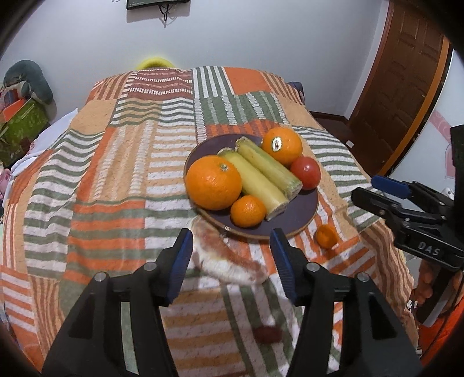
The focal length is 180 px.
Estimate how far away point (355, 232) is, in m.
0.225
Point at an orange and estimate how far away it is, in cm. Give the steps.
Pixel: (213, 181)
Endpoints: (189, 167), (236, 199)
Span in the image = sqrt((236 - 189)^2 + (199 - 167)^2) = 57 px
True span ≈ 5.9 cm
Depth = focal length * true span / span in the image = 180 * 5.9 / 57 = 18.6 cm
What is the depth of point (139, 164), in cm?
23.3
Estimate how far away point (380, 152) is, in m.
1.385
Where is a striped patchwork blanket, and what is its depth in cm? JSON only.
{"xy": [102, 200], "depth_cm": 18.8}
